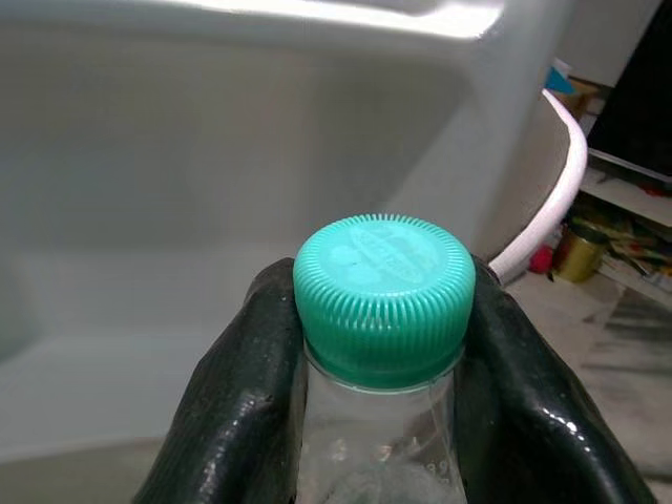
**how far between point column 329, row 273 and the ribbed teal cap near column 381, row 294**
1.0 centimeters

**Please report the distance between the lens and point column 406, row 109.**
17.7 centimeters

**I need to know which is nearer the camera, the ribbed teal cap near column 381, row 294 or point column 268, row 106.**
the ribbed teal cap near column 381, row 294

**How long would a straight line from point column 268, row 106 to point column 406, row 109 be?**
6.2 centimeters

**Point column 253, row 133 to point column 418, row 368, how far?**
16.4 centimeters

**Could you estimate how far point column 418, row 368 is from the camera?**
6.6 centimeters

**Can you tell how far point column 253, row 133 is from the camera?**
20.3 centimeters

